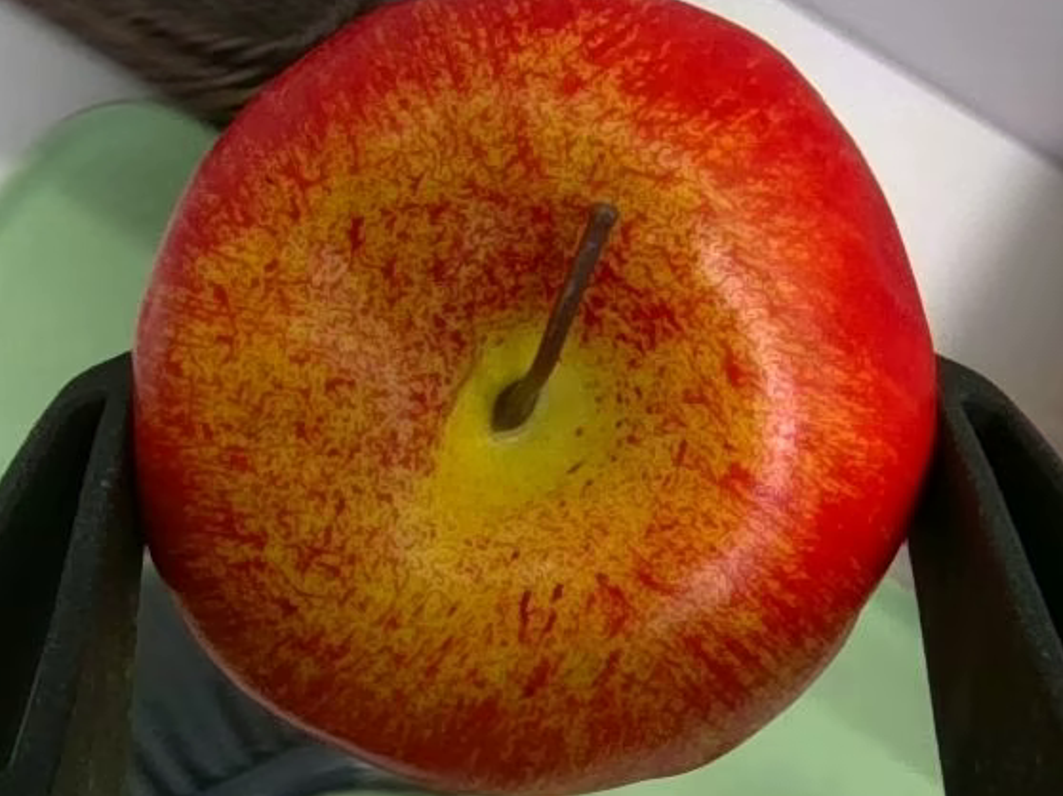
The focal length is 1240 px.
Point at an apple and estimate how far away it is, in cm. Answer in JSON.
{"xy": [526, 604], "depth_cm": 9.8}
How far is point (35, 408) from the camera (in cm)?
37.0
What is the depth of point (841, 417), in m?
0.098
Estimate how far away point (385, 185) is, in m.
0.100
